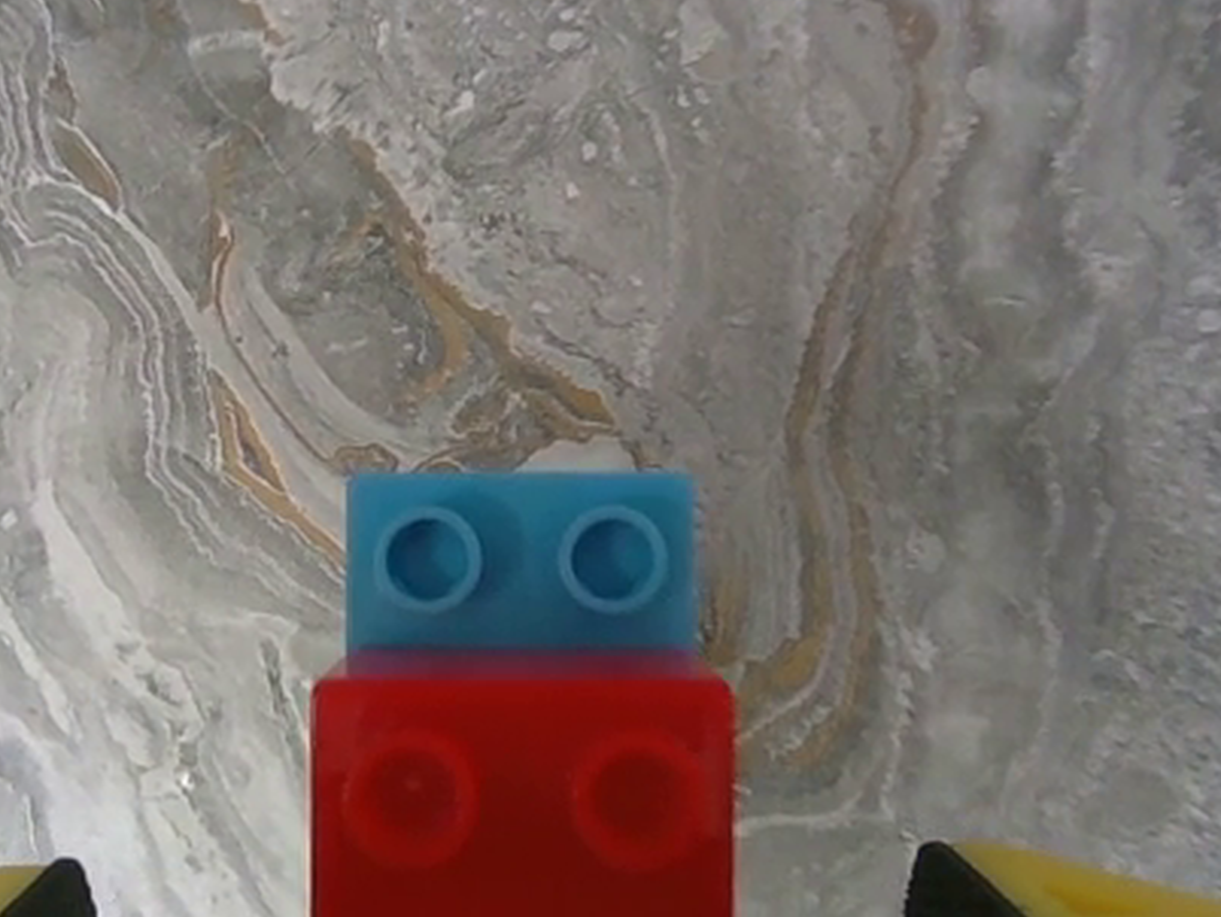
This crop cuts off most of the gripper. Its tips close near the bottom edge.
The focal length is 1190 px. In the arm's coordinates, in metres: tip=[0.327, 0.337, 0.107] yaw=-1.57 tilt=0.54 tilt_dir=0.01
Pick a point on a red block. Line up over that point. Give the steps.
Red block: pixel (523, 848)
Spot straight below the gripper: (497, 905)
Error right in the picture ~ 0.002 m
Error up in the picture ~ 0.005 m
Picture right, in the arm's axes = (cos(yaw), sin(yaw)) = (cos(-1.57), sin(-1.57)) = (0.001, -1.000)
Picture up, in the arm's axes = (-sin(yaw), cos(yaw)) = (1.000, 0.001)
Move = error right * picture right + error up * picture up = 0.002 * (0.001, -1.000) + 0.005 * (1.000, 0.001) = (0.005, -0.002) m
New position = tip + move = (0.327, 0.337) + (0.005, -0.002) = (0.332, 0.335) m
Length of the move = sqrt(0.005**2 + (-0.002)**2) = 0.005 m
Lined up before the move (within 0.02 m)? 0.005 < 0.02, so yes
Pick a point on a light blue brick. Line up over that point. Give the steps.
Light blue brick: pixel (463, 560)
Spot straight below the gripper: (497, 905)
Error right in the picture ~ -0.002 m
Error up in the picture ~ 0.028 m
Picture right, in the arm's axes = (cos(yaw), sin(yaw)) = (cos(-1.57), sin(-1.57)) = (0.001, -1.000)
Picture up, in the arm's axes = (-sin(yaw), cos(yaw)) = (1.000, 0.001)
Move = error right * picture right + error up * picture up = -0.002 * (0.001, -1.000) + 0.028 * (1.000, 0.001) = (0.028, 0.002) m
New position = tip + move = (0.327, 0.337) + (0.028, 0.002) = (0.355, 0.339) m
Length of the move = sqrt(0.028**2 + 0.002**2) = 0.028 m
Lined up before the move (within 0.02 m)? 0.028 >= 0.02, so no
